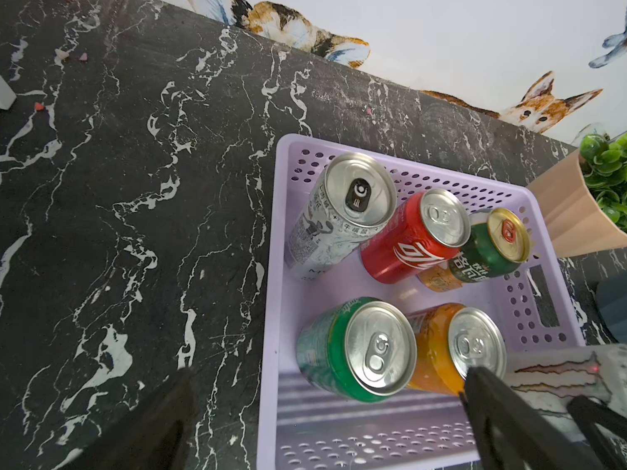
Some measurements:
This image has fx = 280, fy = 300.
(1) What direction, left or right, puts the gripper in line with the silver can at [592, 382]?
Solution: right
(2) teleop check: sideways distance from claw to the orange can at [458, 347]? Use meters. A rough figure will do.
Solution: right by 0.09 m
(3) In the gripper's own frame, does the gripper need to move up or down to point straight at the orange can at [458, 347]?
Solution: down
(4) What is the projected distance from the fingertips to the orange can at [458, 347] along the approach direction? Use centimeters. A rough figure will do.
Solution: roughly 8 cm
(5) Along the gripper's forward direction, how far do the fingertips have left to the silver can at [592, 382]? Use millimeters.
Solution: roughly 75 mm
